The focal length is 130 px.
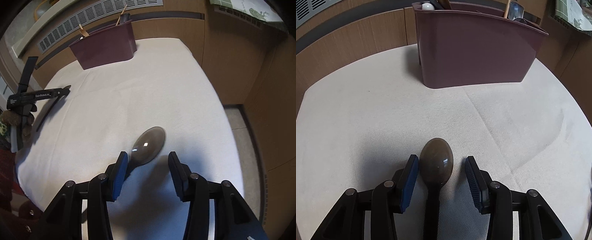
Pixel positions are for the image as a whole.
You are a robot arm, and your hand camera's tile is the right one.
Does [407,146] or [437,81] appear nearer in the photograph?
[407,146]

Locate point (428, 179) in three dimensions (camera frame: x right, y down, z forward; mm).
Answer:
(-14, 52, 109)

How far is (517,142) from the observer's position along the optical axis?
140 mm

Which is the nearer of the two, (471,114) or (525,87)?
(471,114)

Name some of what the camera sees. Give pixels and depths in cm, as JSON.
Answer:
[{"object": "white tablecloth", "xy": [375, 118], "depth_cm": 14.5}, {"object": "maroon utensil caddy", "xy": [475, 49], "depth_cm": 13.4}, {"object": "brown spoon", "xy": [436, 168], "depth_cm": 11.1}]

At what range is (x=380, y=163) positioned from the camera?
117 mm

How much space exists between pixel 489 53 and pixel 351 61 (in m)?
0.259

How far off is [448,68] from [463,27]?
5.5 cm

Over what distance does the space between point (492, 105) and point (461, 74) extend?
0.057 m

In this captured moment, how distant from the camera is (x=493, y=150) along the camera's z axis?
133 millimetres

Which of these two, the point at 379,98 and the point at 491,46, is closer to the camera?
the point at 491,46

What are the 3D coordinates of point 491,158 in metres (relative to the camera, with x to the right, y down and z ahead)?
(0.049, 0.040, 0.127)

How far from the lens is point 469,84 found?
18.3cm

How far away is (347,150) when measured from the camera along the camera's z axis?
0.393 feet

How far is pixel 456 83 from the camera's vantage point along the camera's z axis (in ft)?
0.583

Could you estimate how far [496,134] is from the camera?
0.144 meters

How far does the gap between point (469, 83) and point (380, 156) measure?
14.8cm

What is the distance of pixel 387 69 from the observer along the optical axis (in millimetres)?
198
